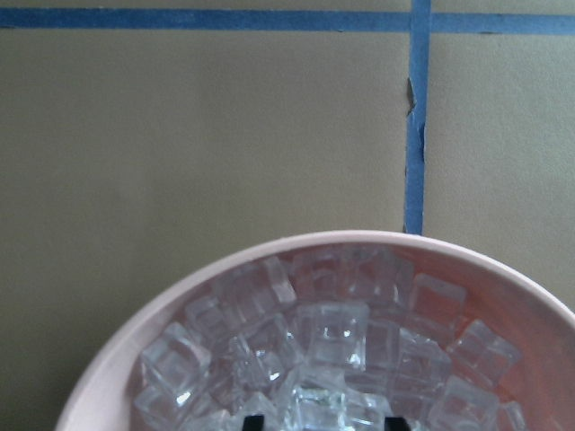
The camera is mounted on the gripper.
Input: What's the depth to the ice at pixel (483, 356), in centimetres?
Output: 17.9
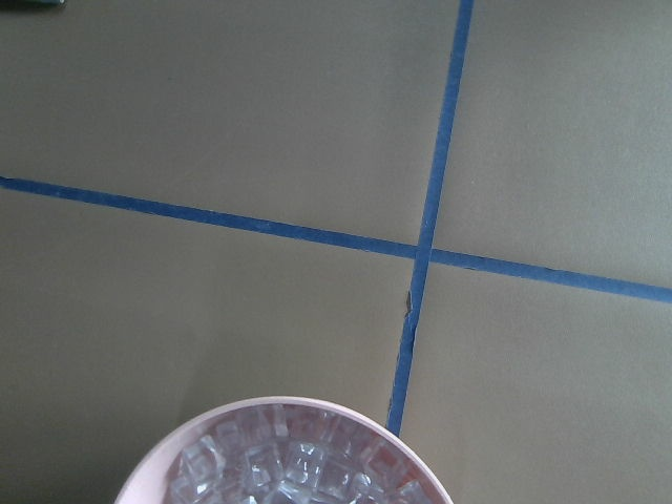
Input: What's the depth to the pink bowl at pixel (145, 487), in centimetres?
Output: 28.0
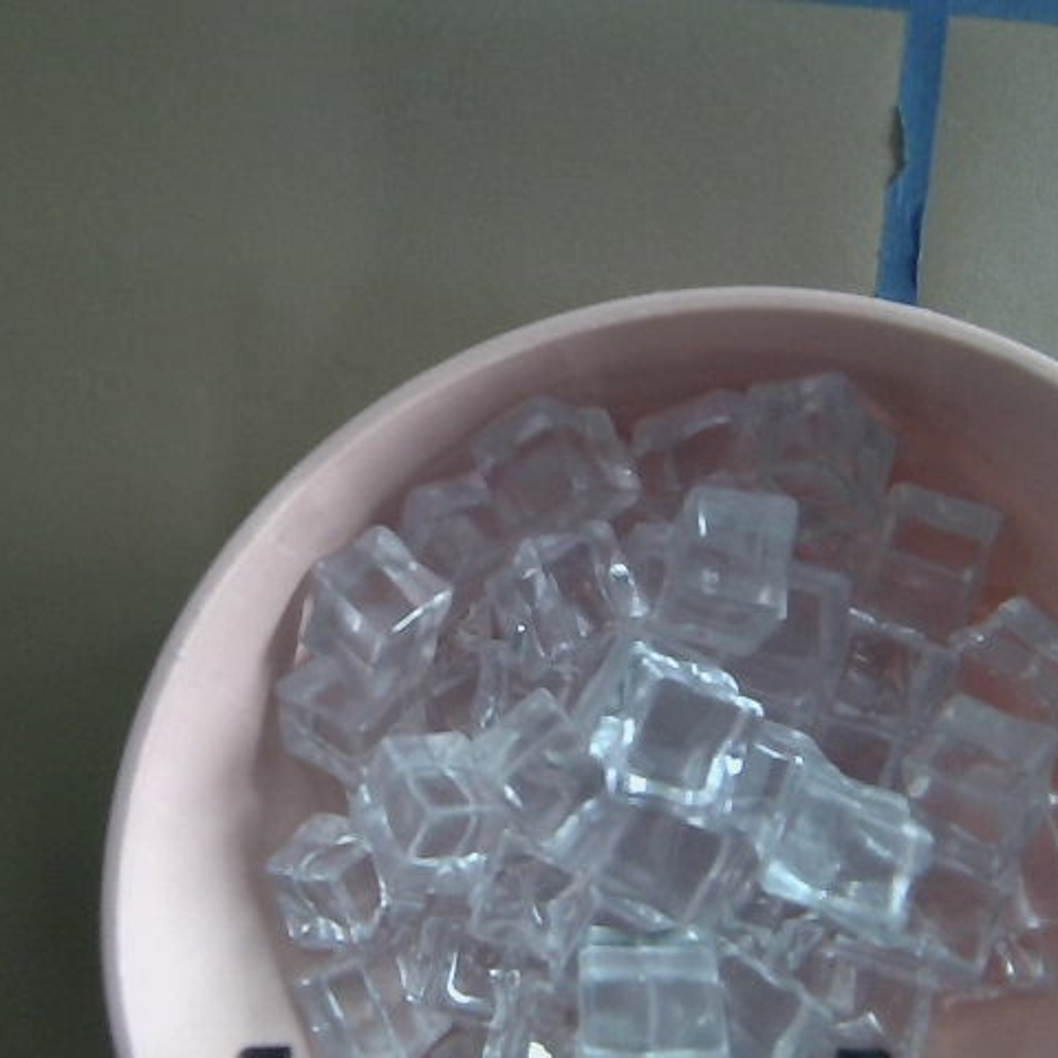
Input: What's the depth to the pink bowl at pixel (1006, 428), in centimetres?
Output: 17.4
